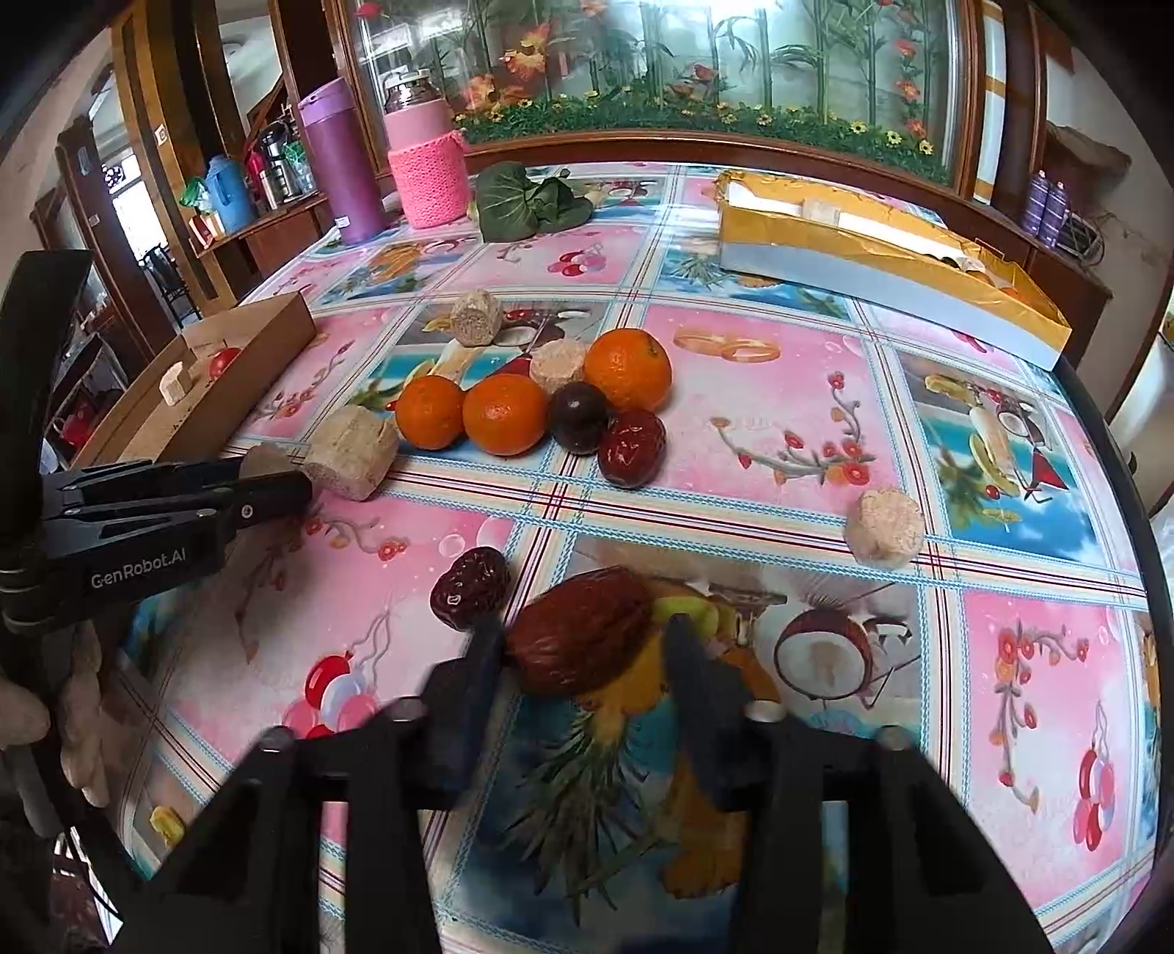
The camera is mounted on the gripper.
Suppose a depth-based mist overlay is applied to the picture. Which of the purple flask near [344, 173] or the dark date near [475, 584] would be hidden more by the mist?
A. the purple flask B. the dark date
A
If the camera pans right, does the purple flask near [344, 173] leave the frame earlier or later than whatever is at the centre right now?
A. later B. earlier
B
